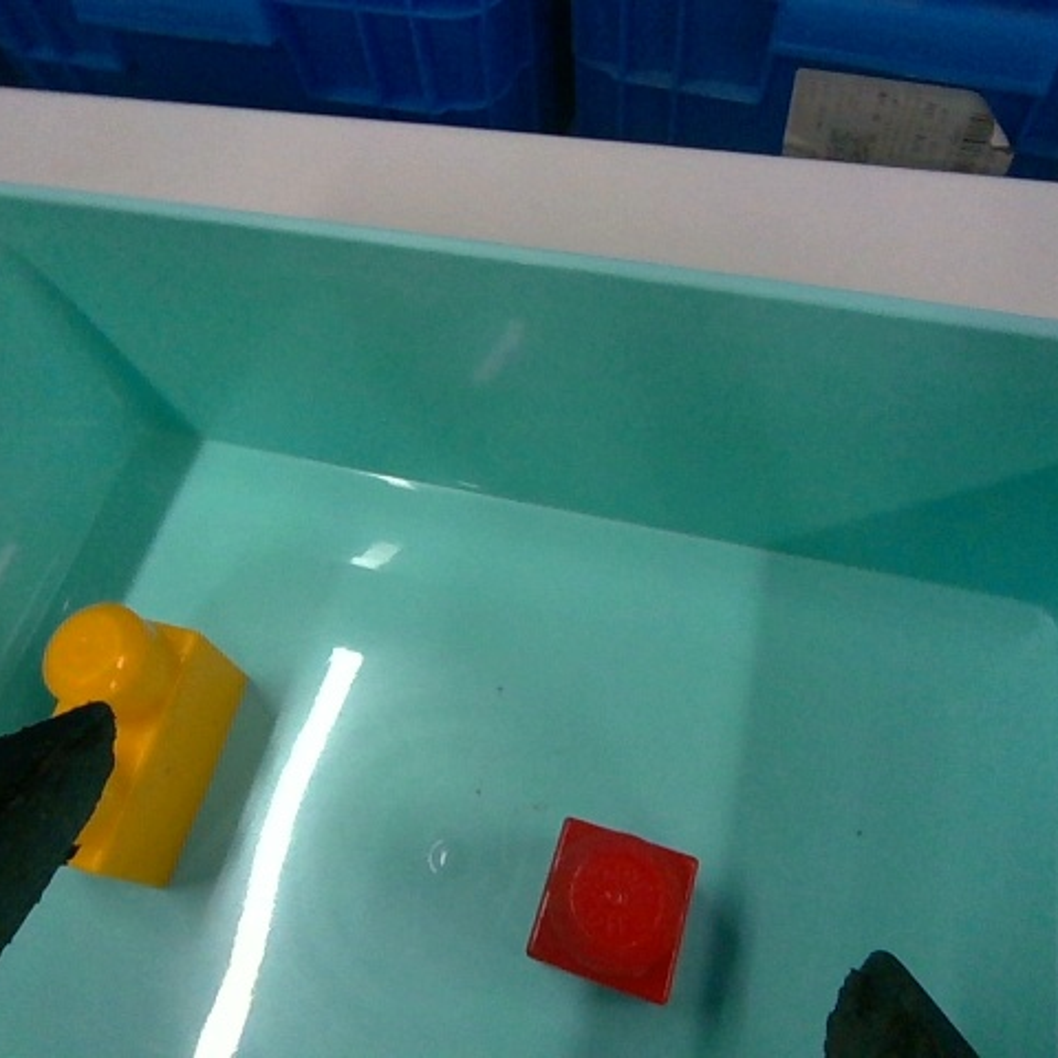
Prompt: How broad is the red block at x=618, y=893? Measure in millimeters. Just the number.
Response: 30

